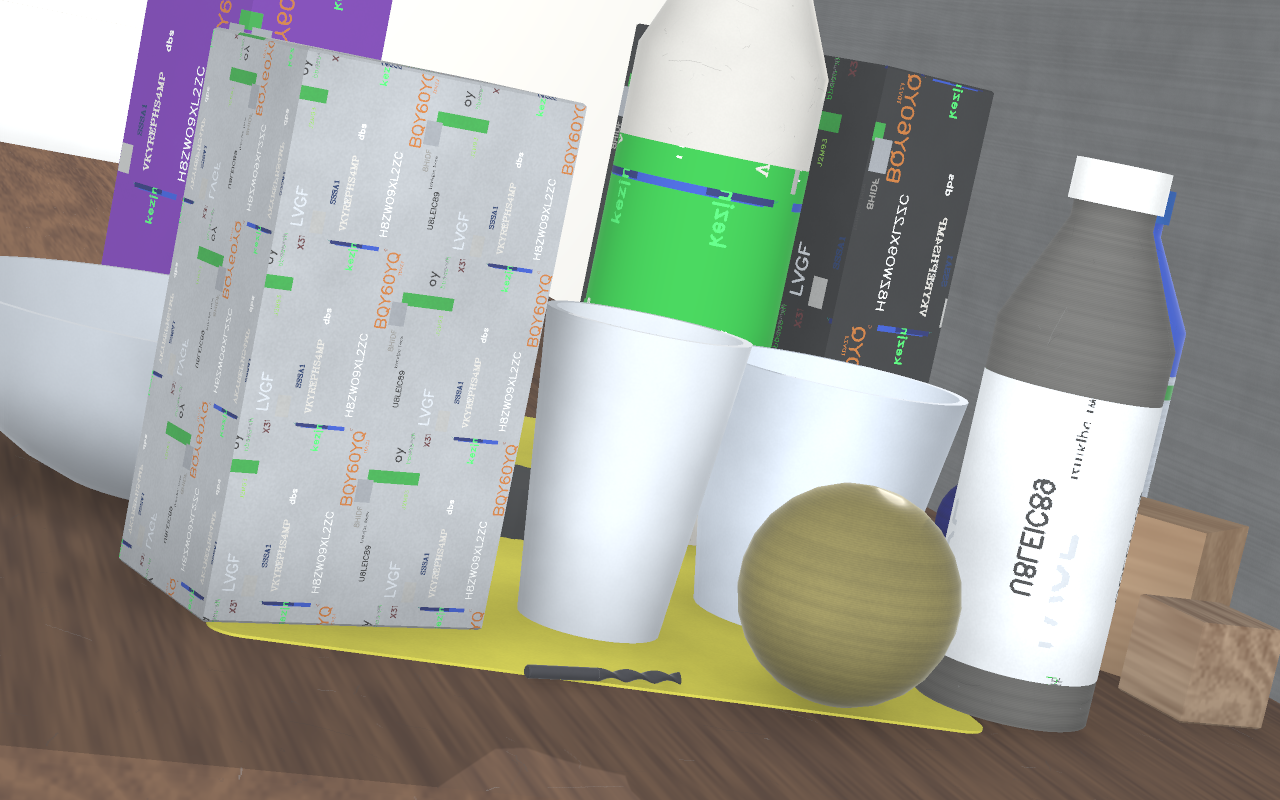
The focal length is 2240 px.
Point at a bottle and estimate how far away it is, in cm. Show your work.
Pixel: (1059, 459)
Opposite edges: (995, 722), (1125, 165)
Apparent size = √((1125 − 995)² + (722 − 165)²) = 572 px
True size ≈ 17.5 cm
Distance = focal length × true size / apparent size = 2240 × 17.5 / 572 = 68.5 cm
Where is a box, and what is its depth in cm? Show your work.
Pixel: (347, 339)
Opposite edges: (288, 623), (401, 64)
Apparent size = √((401 − 288)² + (623 − 64)²) = 570 px
True size ≈ 16.0 cm
Distance = focal length × true size / apparent size = 2240 × 16.0 / 570 = 62.9 cm
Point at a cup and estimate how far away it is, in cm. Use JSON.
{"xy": [620, 464], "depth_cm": 67.5}
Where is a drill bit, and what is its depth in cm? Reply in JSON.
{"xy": [596, 674], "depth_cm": 63.8}
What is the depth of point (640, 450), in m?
0.674
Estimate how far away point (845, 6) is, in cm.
207.1
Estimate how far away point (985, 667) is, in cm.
68.9
